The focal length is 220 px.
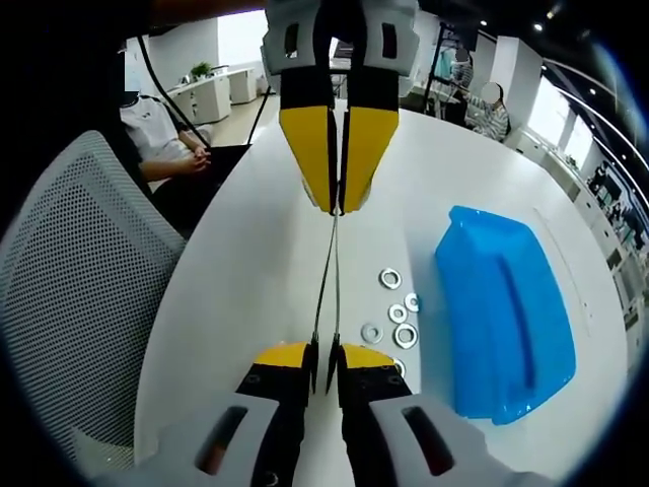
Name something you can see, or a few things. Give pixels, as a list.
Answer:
- white mesh office chair (82, 264)

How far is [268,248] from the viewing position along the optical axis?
18.2cm

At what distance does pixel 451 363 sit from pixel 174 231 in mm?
271

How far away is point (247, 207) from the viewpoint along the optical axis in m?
0.214

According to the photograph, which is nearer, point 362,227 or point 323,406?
point 323,406

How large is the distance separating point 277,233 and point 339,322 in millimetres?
98

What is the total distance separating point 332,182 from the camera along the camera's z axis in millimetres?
87

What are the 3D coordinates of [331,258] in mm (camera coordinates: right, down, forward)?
(5, 8, 179)

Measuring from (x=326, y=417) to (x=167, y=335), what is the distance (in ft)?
0.424

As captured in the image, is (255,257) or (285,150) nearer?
(255,257)

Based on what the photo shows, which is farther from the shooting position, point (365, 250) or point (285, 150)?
point (285, 150)

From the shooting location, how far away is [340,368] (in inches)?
3.47

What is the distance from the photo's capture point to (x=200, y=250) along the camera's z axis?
0.176 meters

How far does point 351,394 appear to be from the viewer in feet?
0.211

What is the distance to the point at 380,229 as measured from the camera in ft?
0.673

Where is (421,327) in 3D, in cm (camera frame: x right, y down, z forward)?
(7.3, 6.0, 14.4)

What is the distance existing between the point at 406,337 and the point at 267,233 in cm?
14.7

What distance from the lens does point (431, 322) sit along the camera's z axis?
14.6cm
